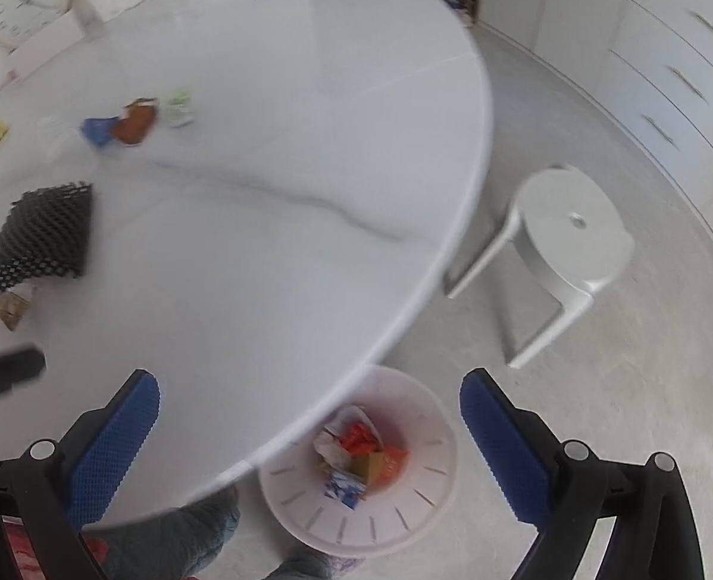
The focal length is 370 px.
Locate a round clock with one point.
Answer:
(27,0)

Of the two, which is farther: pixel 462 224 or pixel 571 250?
pixel 571 250

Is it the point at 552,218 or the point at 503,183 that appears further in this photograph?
the point at 503,183

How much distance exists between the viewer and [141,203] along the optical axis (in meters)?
0.297

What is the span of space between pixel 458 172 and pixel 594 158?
1.411 m

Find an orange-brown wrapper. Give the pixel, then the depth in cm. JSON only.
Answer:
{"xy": [135, 124], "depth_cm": 32.7}

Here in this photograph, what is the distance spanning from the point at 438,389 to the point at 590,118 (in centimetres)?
145.2

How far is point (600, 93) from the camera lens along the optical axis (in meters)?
1.296

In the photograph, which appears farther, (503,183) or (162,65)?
(503,183)

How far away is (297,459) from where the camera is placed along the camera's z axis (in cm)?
53.2

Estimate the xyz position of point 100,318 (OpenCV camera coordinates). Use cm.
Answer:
(-21.3, 2.7, 25.4)

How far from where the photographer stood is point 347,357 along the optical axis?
0.794 feet

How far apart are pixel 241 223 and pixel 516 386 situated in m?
0.915

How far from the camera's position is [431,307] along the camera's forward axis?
1040 millimetres

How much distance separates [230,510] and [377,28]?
101.3cm

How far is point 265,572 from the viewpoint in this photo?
756 millimetres

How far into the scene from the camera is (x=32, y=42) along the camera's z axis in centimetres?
41.7

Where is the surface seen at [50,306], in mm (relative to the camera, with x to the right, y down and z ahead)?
(-287, 21, 258)

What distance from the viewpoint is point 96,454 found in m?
0.063

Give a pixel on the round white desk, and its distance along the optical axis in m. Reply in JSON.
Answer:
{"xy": [286, 212], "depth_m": 0.286}

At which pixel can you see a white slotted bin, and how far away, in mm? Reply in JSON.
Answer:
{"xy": [420, 510], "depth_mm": 430}

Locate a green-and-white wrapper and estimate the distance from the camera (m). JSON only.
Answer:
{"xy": [180, 108], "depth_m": 0.345}

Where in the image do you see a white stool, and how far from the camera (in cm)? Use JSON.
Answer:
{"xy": [566, 248], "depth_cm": 62.2}
